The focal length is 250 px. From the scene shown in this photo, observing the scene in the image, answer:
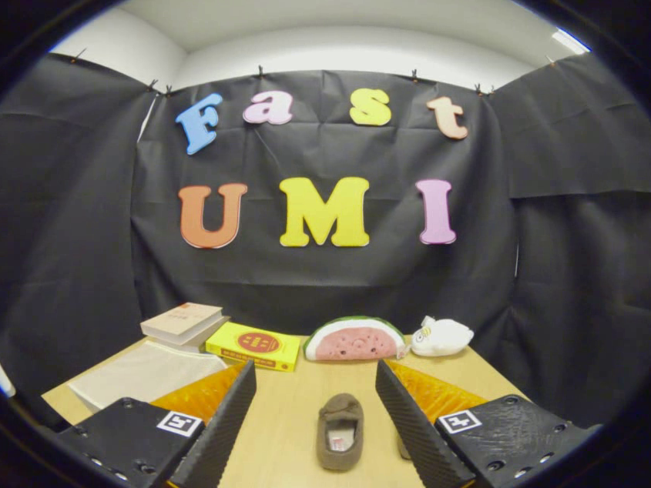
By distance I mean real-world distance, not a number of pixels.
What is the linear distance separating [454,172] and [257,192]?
86.3cm

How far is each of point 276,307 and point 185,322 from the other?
40.5 centimetres

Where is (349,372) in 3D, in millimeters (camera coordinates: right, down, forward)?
(66, 399, 585)

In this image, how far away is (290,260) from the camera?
981 mm

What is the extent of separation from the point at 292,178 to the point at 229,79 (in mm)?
872

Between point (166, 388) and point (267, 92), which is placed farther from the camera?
point (267, 92)

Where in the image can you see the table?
(285,463)

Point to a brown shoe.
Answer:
[340, 431]

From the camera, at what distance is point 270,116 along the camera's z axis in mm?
1008

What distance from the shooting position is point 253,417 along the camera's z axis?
364 millimetres

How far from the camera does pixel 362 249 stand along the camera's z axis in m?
0.975

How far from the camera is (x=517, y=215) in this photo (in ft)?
2.947

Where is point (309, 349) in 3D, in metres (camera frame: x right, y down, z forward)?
(-0.046, 0.347, 0.650)

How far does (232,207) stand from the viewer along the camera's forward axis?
1.004 metres

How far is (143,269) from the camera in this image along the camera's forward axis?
959mm

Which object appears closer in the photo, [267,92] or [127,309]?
[127,309]

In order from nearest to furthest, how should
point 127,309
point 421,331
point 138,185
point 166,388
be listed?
1. point 166,388
2. point 421,331
3. point 127,309
4. point 138,185

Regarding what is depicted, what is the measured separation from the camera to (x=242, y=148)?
3.319ft

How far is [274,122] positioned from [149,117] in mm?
834
